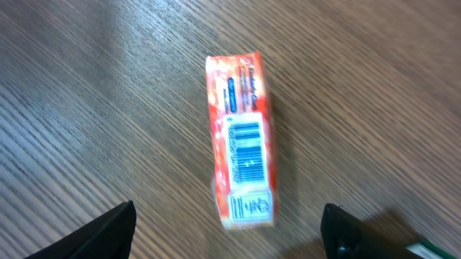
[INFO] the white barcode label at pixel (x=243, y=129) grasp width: 16 mm
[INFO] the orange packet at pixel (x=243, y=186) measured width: 26 mm
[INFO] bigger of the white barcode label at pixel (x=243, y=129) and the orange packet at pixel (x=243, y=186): the orange packet
